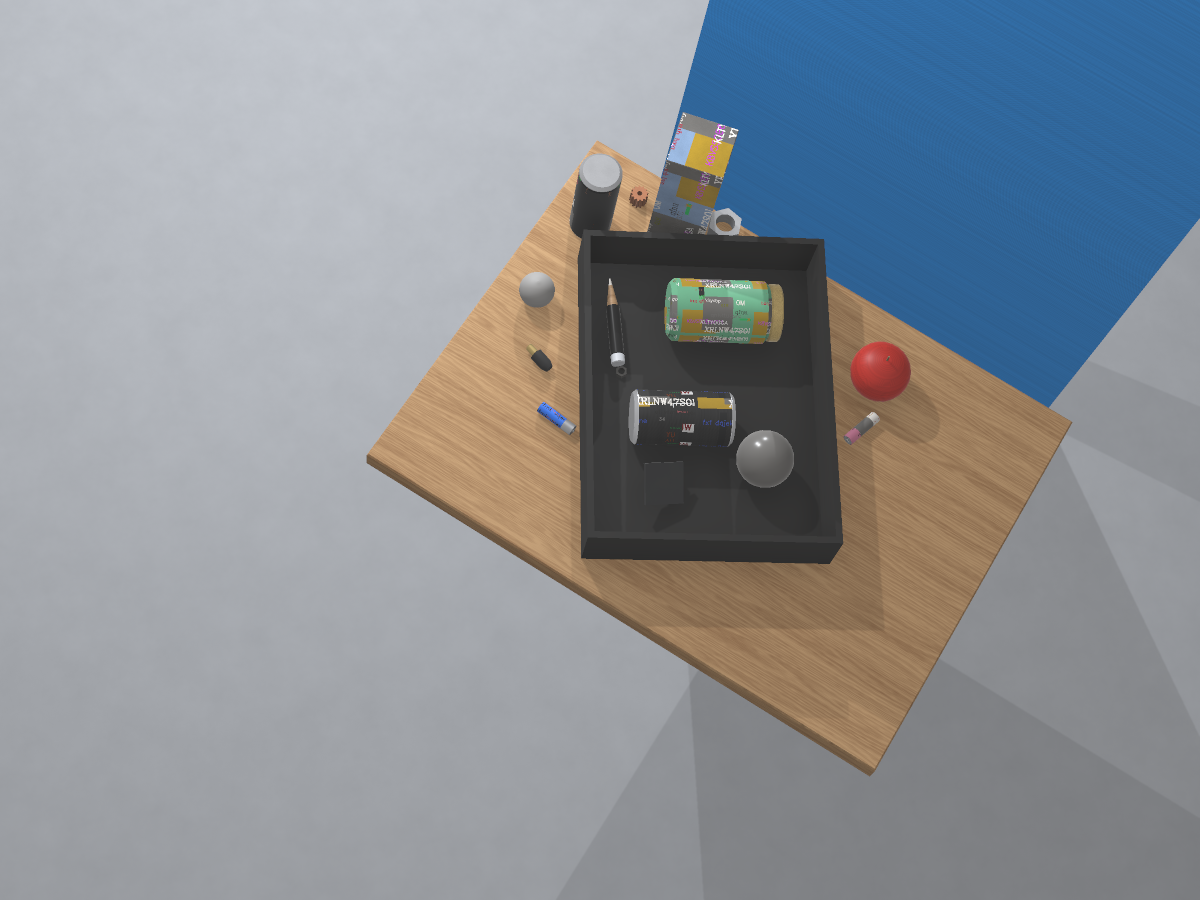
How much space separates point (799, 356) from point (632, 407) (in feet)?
0.791

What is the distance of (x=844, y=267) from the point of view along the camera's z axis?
3.198 metres

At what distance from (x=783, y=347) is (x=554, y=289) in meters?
0.296

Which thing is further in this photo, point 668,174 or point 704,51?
point 704,51

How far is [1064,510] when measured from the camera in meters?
3.197

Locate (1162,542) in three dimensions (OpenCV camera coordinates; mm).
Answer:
(892, 147, 3195)

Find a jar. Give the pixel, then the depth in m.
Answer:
[723,311], 2.447 m

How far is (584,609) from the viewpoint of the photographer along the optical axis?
10.004 feet

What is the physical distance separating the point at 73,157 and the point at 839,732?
164.6 centimetres

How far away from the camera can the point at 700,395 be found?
2.416 m

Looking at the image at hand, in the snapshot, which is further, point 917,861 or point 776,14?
point 917,861

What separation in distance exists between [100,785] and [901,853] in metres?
1.164

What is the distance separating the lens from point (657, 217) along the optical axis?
2490mm

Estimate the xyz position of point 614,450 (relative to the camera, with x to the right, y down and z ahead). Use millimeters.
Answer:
(18, 1, 2443)

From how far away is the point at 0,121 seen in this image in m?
3.251

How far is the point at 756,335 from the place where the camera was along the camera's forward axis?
246.6 cm

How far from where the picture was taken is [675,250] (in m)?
2.507

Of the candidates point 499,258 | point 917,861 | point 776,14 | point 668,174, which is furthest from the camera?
point 499,258

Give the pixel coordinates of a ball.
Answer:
[765,458]
